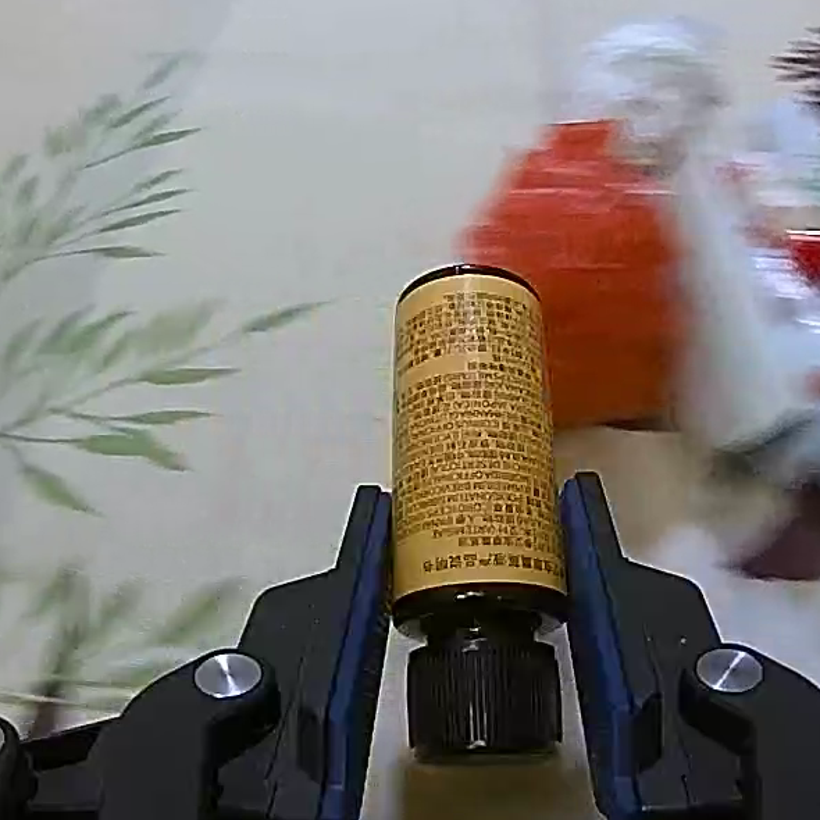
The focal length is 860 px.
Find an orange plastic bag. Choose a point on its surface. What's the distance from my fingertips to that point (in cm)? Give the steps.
Where the fingertips would meet: pixel (473, 524), depth ≈ 13.1 cm
Orange plastic bag: pixel (569, 217), depth ≈ 16.5 cm
Ahead = object depth − fingertip depth = 16.5 − 13.1 = 3.4 cm
Right of the fingertips ≈ 1.9 cm
Down from the fingertips ≈ -5.1 cm
Straight-line distance = √(ahead² + right² + down²) = √(3.4² + 1.9² + (-5.1)²) = 6.4 cm
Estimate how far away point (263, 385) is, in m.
0.192
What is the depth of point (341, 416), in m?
0.186
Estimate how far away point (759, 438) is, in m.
0.152
